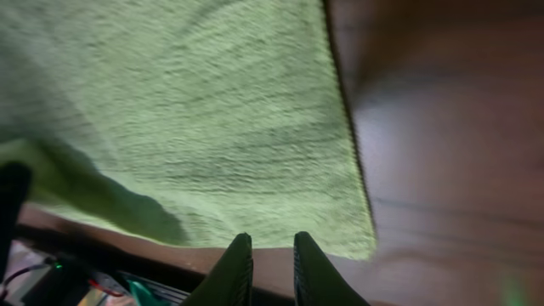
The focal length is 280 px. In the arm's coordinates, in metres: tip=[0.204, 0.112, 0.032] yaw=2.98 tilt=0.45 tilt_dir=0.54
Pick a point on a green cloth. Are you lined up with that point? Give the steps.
Green cloth: at (172, 114)
Going straight down, the gripper lands at: (305, 163)
Offset right in the picture ≈ -0.071 m
Offset up in the picture ≈ 0.011 m
Picture right, in the arm's axes = (cos(yaw), sin(yaw)) = (cos(2.98), sin(2.98)) = (-0.987, 0.161)
Picture up, in the arm's axes = (-sin(yaw), cos(yaw)) = (-0.161, -0.987)
Move = offset right × picture right + offset up × picture up = -0.071 × (-0.987, 0.161) + 0.011 × (-0.161, -0.987) = (0.068, -0.022) m
Goal = tip + move = (0.204, 0.112) + (0.068, -0.022) = (0.272, 0.090) m
Length of the move = √(0.068² + (-0.022)²) = 0.071 m
Lined up (within 0.02 m)? 0.071 ≥ 0.02, so no
